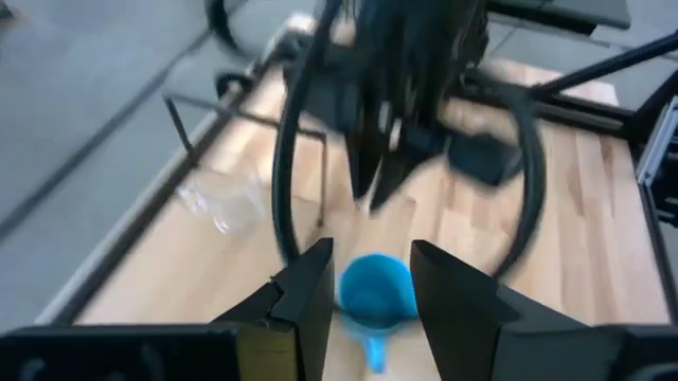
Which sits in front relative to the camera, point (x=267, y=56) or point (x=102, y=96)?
Point (x=267, y=56)
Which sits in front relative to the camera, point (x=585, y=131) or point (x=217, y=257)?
Point (x=217, y=257)
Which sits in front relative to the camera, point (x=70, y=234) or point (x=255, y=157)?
Point (x=255, y=157)
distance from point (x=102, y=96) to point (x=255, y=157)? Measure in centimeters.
201.0cm
